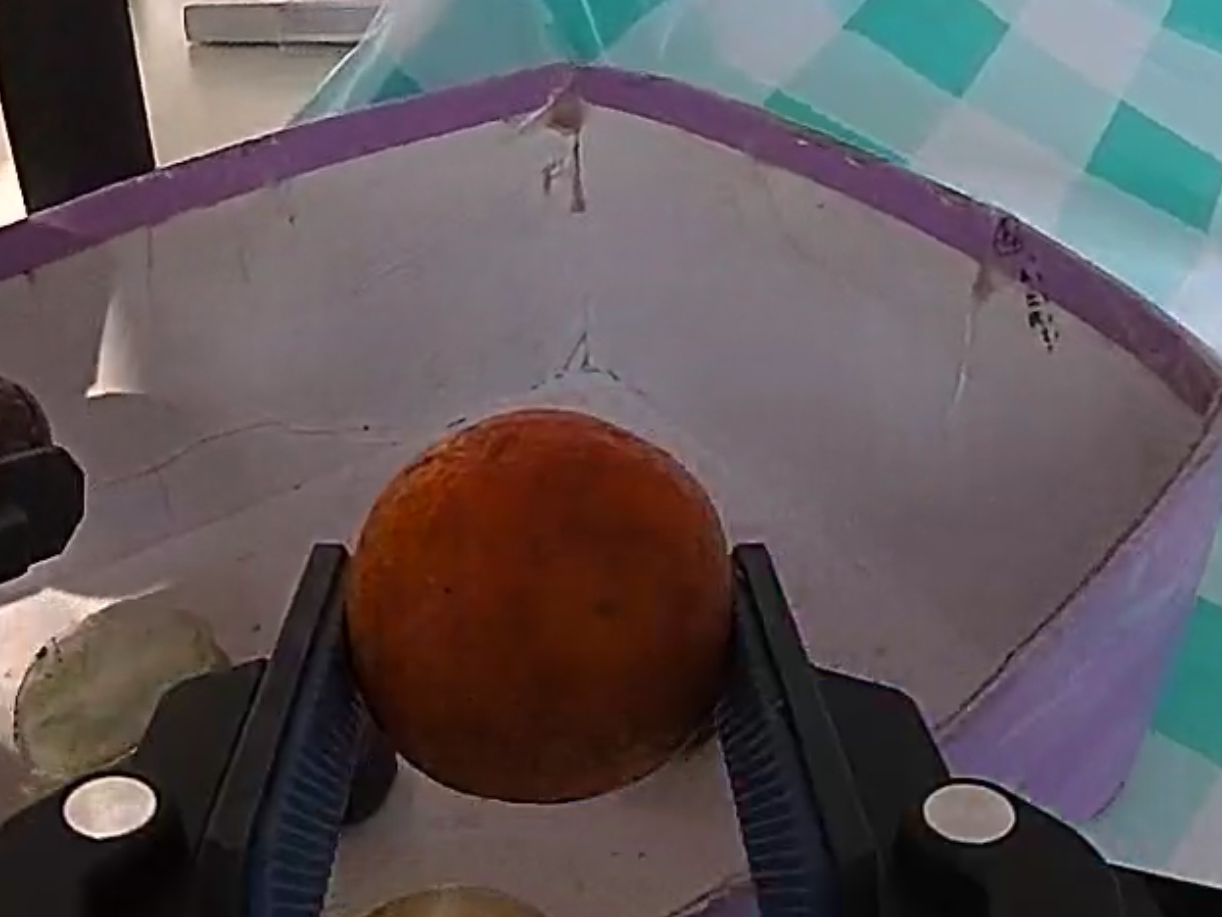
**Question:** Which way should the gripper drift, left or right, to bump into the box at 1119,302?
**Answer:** Right.

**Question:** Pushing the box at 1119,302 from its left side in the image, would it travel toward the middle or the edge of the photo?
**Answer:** The edge.

